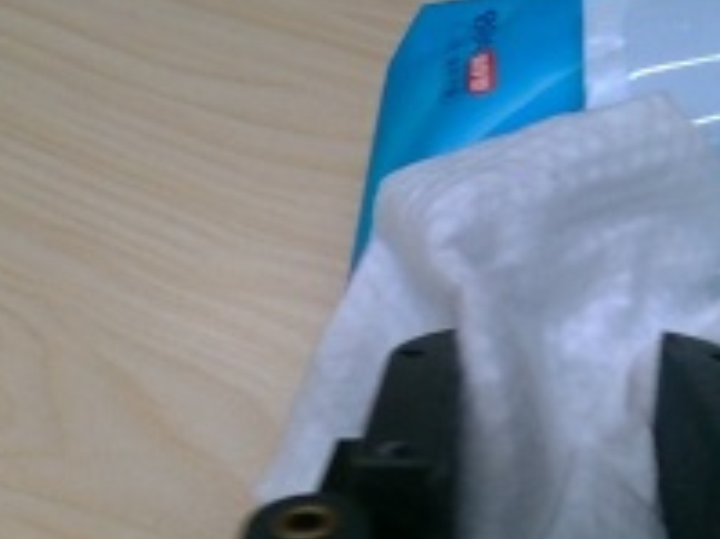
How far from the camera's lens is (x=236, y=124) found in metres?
0.268

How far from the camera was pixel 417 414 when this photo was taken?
78 millimetres

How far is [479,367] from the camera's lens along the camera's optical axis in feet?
0.292

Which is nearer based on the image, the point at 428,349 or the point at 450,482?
the point at 450,482

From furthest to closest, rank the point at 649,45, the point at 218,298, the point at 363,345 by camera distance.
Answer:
the point at 218,298
the point at 649,45
the point at 363,345

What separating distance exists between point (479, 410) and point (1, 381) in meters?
0.157

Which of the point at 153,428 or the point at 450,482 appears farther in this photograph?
the point at 153,428

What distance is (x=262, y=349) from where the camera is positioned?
0.204 m

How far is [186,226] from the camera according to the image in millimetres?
237

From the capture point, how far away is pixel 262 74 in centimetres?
28.7

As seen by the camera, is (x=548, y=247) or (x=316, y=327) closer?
(x=548, y=247)

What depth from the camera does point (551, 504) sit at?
0.084 meters

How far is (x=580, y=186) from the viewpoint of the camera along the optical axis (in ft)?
0.340

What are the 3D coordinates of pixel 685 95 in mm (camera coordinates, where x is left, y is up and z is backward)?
(-56, 30, -132)

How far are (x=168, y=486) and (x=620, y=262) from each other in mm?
120

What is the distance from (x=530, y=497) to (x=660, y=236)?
4.4 cm

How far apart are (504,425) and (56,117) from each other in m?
0.235

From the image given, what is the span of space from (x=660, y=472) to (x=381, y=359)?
43mm

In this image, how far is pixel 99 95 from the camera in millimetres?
286

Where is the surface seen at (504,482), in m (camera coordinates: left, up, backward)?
(-0.016, -0.023, -0.082)

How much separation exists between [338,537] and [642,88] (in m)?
0.103

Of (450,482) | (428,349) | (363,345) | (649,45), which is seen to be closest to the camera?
(450,482)

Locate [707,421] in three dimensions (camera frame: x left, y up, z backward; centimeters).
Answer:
(-3.4, -1.5, -7.3)
